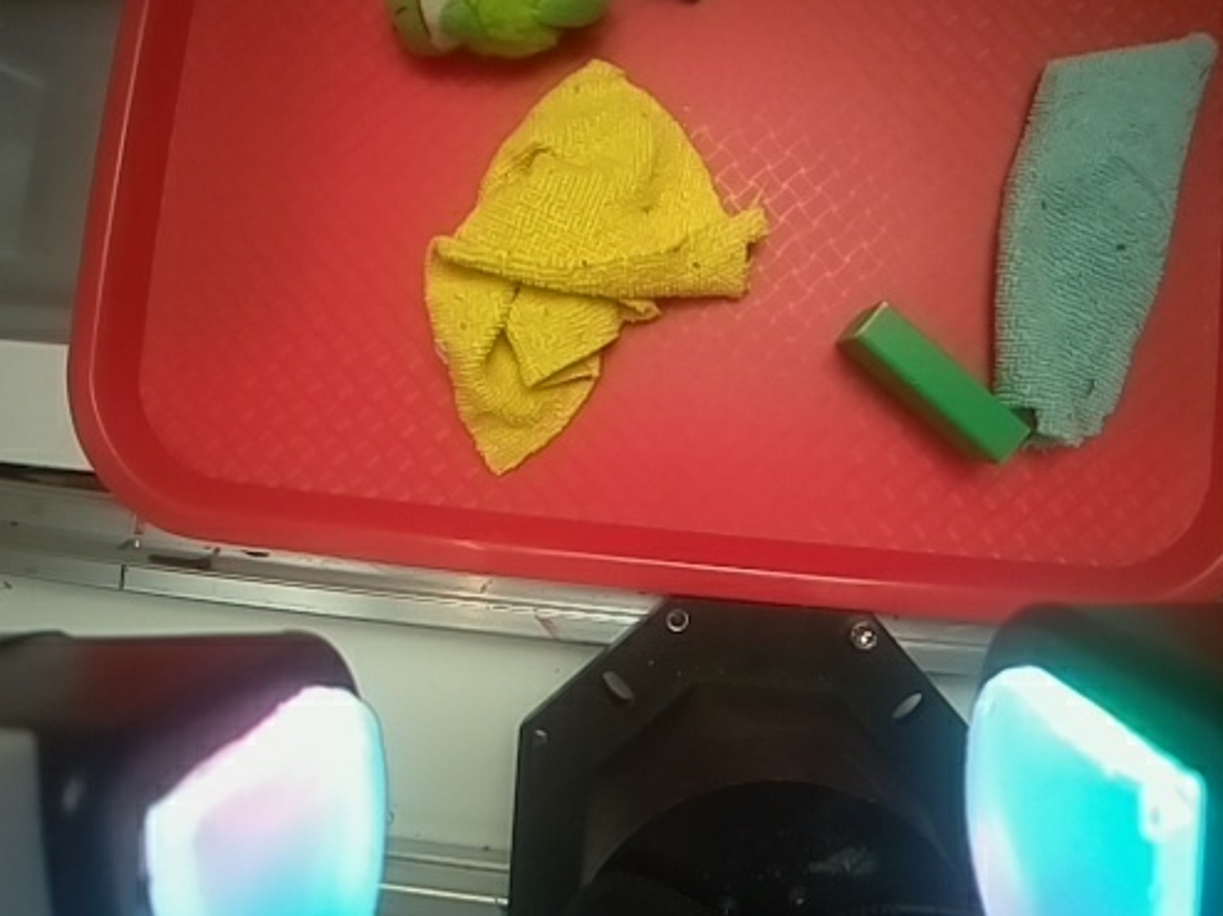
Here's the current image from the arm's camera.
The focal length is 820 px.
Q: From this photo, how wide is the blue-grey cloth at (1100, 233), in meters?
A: Around 0.056 meters
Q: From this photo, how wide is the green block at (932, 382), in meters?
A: Around 0.019 meters
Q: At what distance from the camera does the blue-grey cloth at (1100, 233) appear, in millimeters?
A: Around 267 millimeters
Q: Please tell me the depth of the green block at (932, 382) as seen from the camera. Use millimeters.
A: Around 253 millimeters
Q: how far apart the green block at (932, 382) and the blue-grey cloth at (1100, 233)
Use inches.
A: Around 3.2 inches
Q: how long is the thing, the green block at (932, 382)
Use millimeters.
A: Around 64 millimeters
